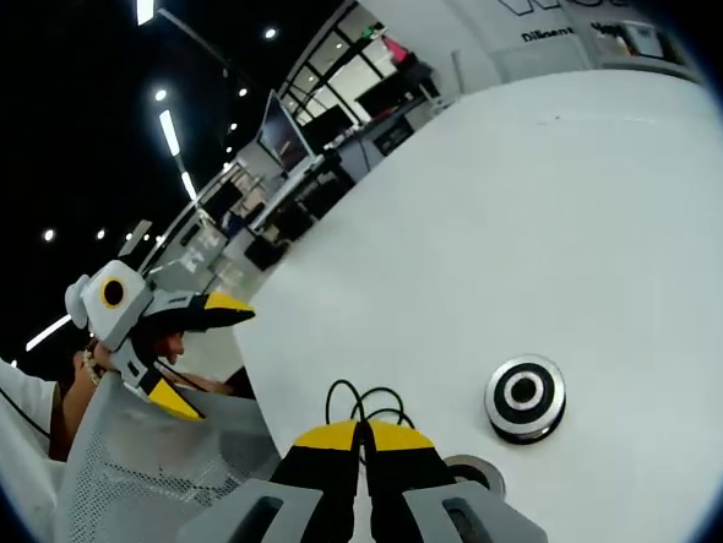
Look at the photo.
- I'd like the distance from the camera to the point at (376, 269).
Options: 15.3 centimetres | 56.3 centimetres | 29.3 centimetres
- 29.3 centimetres
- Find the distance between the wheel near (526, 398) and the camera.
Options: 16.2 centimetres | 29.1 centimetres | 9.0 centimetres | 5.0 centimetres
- 9.0 centimetres
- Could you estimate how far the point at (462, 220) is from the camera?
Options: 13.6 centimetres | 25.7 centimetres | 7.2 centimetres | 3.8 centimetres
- 25.7 centimetres
